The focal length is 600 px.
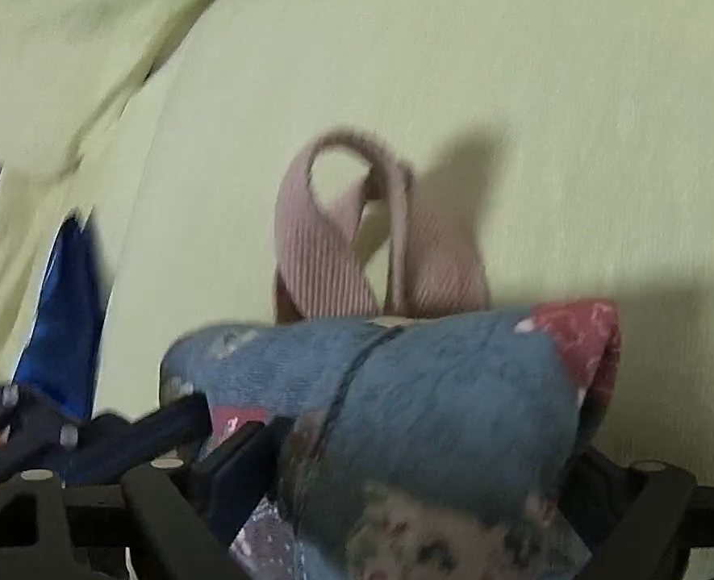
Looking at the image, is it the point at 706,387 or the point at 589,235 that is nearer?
the point at 706,387

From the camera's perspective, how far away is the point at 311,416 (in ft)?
0.374

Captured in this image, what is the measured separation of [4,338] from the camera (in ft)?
4.204

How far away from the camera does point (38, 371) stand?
0.540 metres

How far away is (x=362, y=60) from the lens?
0.259 meters

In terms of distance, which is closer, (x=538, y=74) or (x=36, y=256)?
(x=538, y=74)

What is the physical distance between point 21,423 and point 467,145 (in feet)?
0.573

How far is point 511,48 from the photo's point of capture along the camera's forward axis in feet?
0.607

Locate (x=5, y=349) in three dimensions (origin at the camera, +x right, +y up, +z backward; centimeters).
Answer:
(-85.4, -13.9, -126.9)

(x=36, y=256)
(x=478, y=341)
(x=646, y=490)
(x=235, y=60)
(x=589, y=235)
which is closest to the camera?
(x=646, y=490)

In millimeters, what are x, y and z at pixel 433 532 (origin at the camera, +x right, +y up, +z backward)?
(12, -41, -94)

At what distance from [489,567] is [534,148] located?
12.0cm

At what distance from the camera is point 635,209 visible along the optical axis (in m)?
0.136

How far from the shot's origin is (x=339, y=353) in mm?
118

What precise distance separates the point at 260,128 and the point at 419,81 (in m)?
0.132

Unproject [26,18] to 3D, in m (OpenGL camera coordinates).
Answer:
(-0.444, 0.354, -0.646)

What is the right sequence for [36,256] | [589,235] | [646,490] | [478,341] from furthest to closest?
[36,256] → [589,235] → [478,341] → [646,490]

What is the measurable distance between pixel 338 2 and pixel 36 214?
1332 mm

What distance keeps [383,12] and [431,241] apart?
145 millimetres

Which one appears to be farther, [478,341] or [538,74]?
[538,74]

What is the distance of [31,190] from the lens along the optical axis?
4.468 ft

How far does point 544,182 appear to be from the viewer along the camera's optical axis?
0.161 meters
